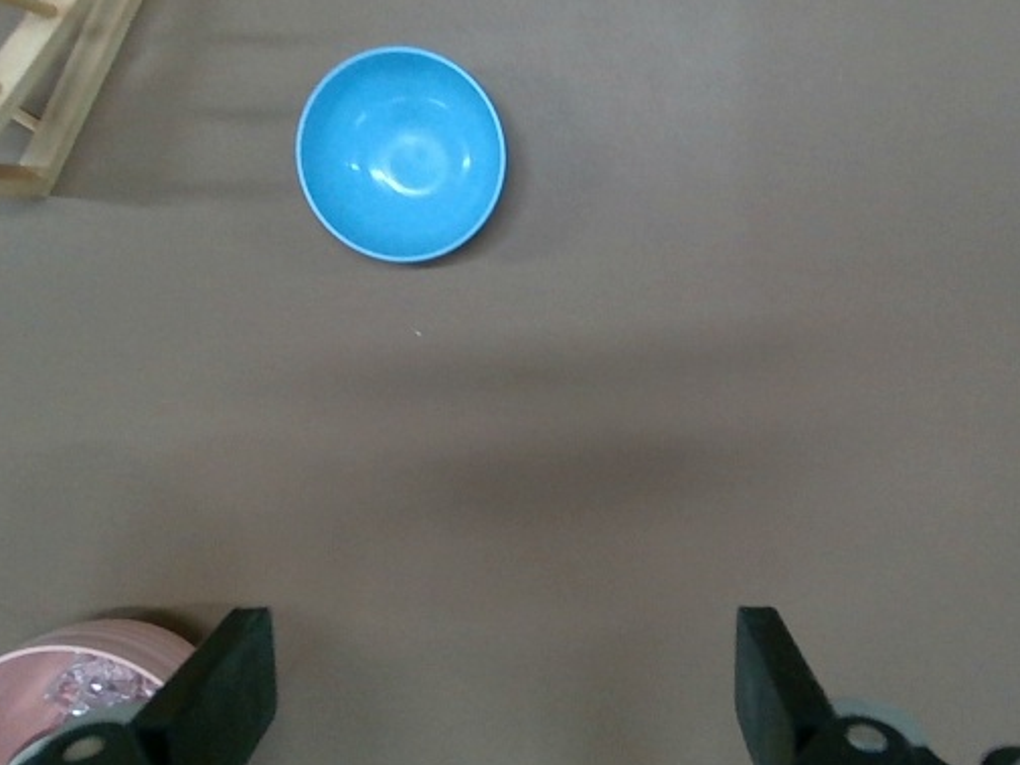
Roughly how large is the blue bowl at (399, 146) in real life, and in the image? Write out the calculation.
Physical span ≈ 13.5 cm
Edge pixels: (400, 47), (400, 262)
Apparent span = 262 - 47 = 215 px
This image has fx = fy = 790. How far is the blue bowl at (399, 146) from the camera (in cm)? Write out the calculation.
Distance = focal length · physical span / apparent span = 790 · 13.5 / 215 = 49.6 cm
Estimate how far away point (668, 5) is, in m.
0.525
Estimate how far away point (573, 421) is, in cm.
57.8
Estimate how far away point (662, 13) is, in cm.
52.6
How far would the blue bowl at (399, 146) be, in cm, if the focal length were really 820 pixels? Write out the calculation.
Distance = focal length · physical span / apparent span = 820 · 13.5 / 215 = 51.5 cm
